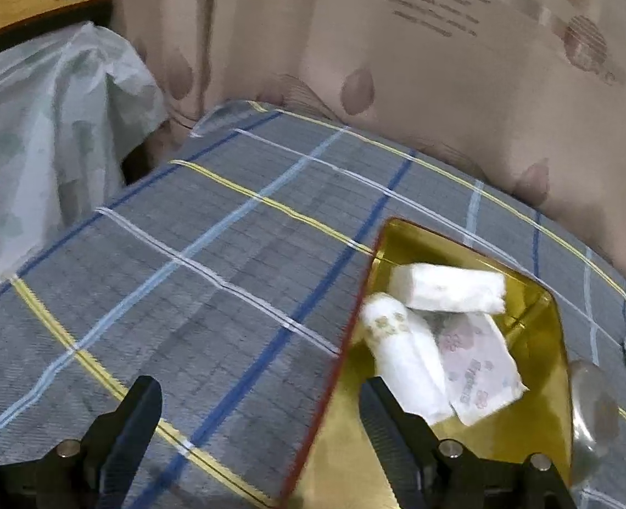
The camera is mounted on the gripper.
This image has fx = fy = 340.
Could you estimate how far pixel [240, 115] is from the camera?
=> Around 472 mm.
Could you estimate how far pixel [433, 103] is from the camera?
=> Around 415 mm.
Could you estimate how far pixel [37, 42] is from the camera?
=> Around 370 mm.
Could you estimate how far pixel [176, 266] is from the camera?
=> Around 245 mm.
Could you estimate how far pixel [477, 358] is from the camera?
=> Around 220 mm.
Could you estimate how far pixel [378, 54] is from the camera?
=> Around 408 mm.
